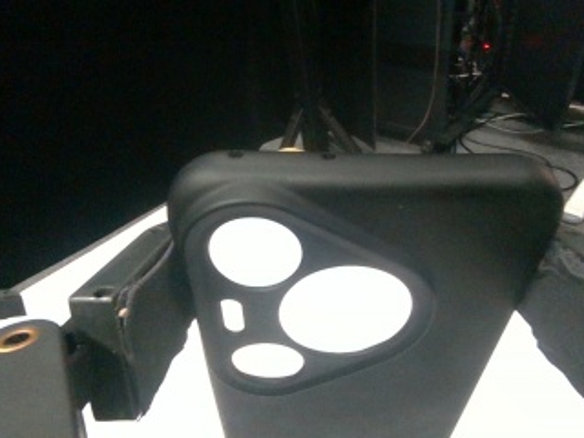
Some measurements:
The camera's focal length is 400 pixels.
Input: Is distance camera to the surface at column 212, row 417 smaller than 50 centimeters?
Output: Yes
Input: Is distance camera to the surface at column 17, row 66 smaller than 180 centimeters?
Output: Yes
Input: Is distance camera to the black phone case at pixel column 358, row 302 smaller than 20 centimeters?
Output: Yes
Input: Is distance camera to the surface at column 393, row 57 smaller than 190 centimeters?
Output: Yes
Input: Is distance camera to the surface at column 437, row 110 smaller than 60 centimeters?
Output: No
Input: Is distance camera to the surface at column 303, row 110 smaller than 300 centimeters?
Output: Yes
